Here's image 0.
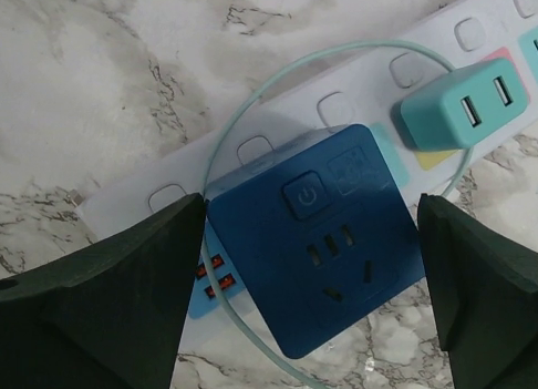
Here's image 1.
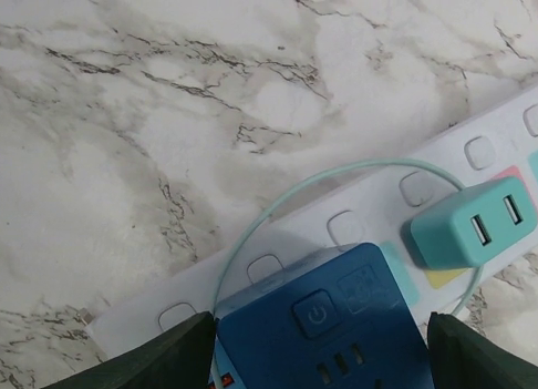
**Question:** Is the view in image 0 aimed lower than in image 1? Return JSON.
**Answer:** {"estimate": "yes"}

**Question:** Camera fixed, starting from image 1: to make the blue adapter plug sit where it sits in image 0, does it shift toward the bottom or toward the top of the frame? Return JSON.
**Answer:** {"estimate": "toward the top"}

